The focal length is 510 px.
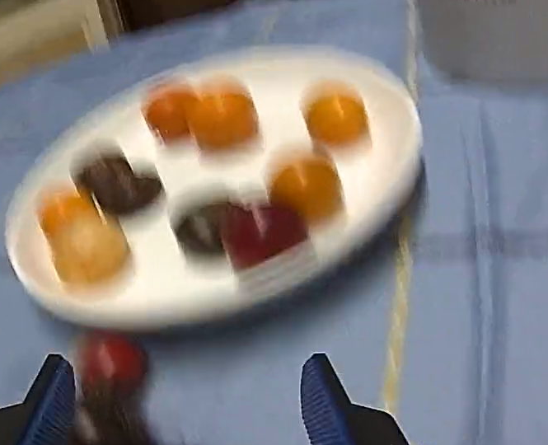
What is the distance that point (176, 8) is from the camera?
1138 mm

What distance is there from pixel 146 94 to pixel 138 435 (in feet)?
0.933

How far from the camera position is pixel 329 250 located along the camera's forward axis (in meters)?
0.205

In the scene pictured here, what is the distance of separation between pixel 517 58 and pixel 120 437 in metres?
0.328

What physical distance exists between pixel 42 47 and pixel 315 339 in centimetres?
127.9

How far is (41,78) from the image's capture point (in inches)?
25.31

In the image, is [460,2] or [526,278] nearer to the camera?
[526,278]

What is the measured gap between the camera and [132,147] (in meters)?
0.377

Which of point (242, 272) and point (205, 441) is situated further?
point (242, 272)

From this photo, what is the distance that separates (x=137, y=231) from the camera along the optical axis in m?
0.300

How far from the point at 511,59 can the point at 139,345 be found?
298 millimetres

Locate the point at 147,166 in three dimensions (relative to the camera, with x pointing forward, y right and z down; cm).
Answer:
(36.2, -9.2, -4.2)

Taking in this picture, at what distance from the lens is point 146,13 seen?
3.785 ft

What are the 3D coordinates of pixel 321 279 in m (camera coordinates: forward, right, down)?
(0.246, 0.024, 0.028)

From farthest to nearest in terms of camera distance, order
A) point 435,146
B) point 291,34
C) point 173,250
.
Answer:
point 291,34 > point 435,146 > point 173,250

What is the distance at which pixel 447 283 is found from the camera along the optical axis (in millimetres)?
224

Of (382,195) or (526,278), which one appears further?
(382,195)

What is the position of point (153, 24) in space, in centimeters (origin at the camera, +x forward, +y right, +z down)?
(117.1, -28.5, -49.6)

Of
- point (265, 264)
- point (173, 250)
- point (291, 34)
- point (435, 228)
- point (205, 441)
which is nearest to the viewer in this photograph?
point (205, 441)

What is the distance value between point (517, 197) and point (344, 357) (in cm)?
13.0

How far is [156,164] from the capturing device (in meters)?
0.358

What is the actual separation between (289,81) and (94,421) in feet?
0.910

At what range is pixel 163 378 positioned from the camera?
22.2cm
